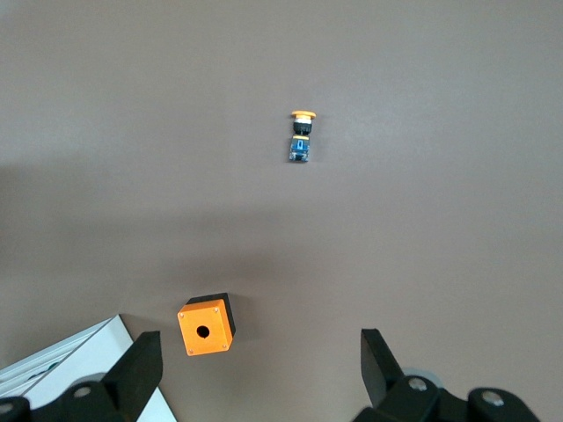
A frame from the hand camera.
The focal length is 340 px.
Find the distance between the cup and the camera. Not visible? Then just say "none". none
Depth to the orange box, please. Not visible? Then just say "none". 21.7 inches
